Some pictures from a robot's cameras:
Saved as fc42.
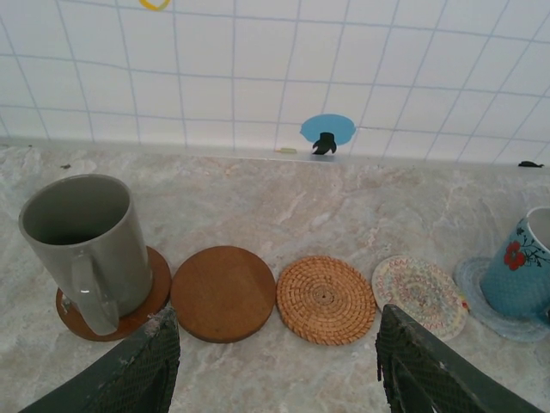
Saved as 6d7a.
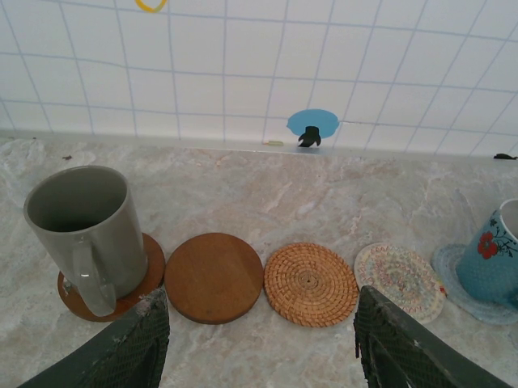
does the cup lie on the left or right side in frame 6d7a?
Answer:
right
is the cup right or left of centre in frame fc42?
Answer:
left
